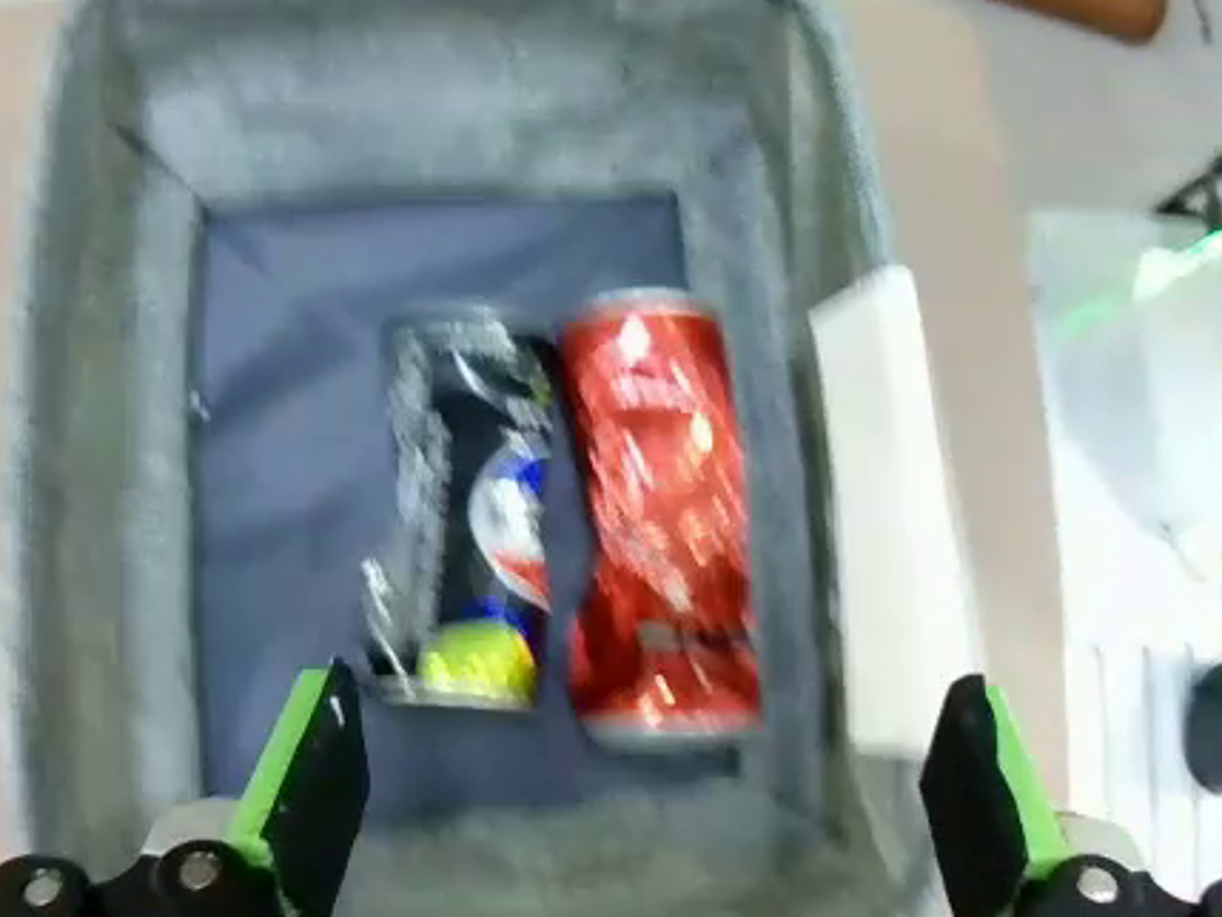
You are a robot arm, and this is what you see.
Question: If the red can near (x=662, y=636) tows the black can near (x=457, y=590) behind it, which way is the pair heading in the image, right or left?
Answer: right

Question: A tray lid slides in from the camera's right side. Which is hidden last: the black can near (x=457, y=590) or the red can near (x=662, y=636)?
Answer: the black can

